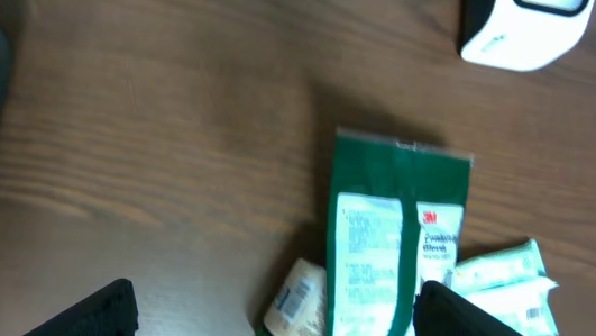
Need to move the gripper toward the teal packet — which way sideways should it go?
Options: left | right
right
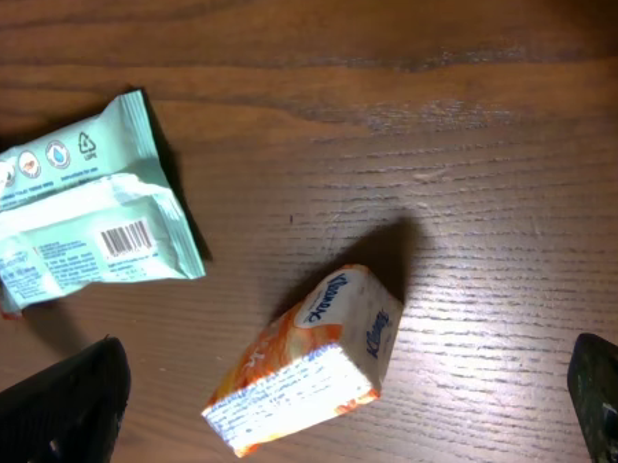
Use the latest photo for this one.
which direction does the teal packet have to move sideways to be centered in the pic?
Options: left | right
right
